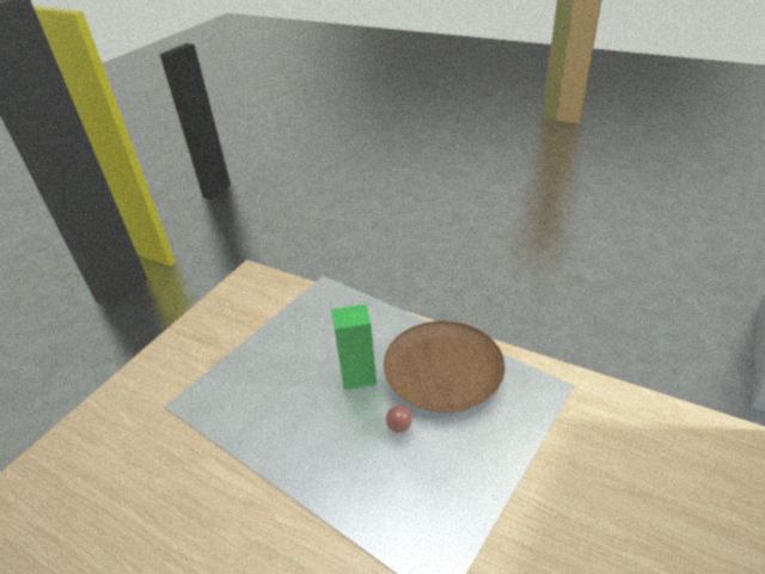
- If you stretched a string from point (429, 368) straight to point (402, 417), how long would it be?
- 13 centimeters.
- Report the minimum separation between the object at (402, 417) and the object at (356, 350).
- 7 centimeters.
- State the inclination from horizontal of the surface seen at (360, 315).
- 0 deg.
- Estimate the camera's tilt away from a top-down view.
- 50 deg.
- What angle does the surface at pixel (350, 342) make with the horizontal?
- 90 deg.
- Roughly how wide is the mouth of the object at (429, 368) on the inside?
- 19 centimeters.
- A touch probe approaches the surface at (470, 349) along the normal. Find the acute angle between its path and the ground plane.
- 88 deg.
